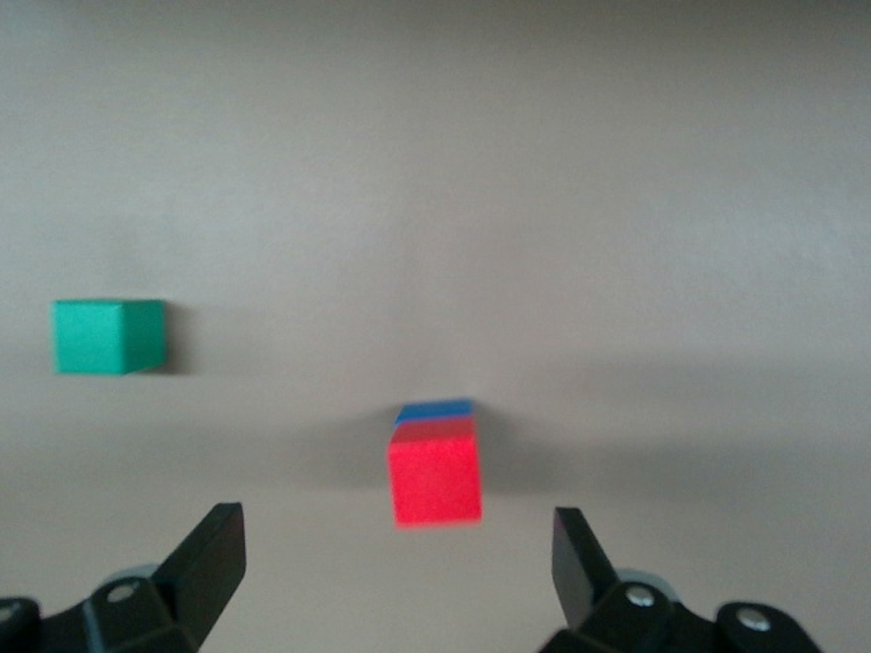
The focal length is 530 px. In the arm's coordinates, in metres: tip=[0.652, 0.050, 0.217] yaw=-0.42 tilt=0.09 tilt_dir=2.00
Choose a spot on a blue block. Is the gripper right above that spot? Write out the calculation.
Blue block: pixel (452, 407)
Where the gripper would land: (442, 394)
Error right in the picture ≈ 0.008 m
Error up in the picture ≈ -0.005 m
Picture right, in the arm's axes = (cos(yaw), sin(yaw)) = (cos(-0.42), sin(-0.42)) = (0.913, -0.408)
Picture up, in the arm's axes = (-sin(yaw), cos(yaw)) = (0.408, 0.913)
Move = error right · picture right + error up · picture up = 0.008 · (0.913, -0.408) + (-0.005) · (0.408, 0.913) = (0.005, -0.008) m
Target = tip + move = (0.652, 0.050) + (0.005, -0.008) = (0.657, 0.042) m
Distance to move = √(0.005² + (-0.008)²) = 0.009 m
Lined up (within 0.02 m)? 0.009 < 0.02, so yes
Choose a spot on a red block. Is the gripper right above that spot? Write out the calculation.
Red block: pixel (430, 452)
Where the gripper would land: (442, 394)
Error right in the picture ≈ -0.002 m
Error up in the picture ≈ -0.015 m
Picture right, in the arm's axes = (cos(yaw), sin(yaw)) = (cos(-0.42), sin(-0.42)) = (0.913, -0.408)
Picture up, in the arm's axes = (-sin(yaw), cos(yaw)) = (0.408, 0.913)
Move = error right · picture right + error up · picture up = -0.002 · (0.913, -0.408) + (-0.015) · (0.408, 0.913) = (-0.008, -0.013) m
Target = tip + move = (0.652, 0.050) + (-0.008, -0.013) = (0.644, 0.037) m
Distance to move = √((-0.008)² + (-0.013)²) = 0.015 m
Lined up (within 0.02 m)? 0.015 < 0.02, so yes
